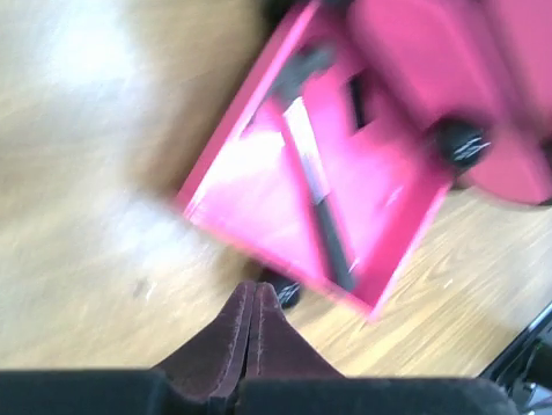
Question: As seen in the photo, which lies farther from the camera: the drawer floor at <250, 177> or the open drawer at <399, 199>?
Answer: the open drawer

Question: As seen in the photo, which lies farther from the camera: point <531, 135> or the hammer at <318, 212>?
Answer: the hammer at <318, 212>

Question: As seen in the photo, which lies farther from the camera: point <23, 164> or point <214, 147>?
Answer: point <214, 147>

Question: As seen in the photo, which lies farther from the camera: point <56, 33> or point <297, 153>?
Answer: point <297, 153>

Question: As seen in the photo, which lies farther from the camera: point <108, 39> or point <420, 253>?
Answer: point <420, 253>

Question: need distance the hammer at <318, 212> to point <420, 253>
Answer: 15.5 centimeters

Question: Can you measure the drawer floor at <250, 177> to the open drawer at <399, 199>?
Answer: 12.8 centimeters

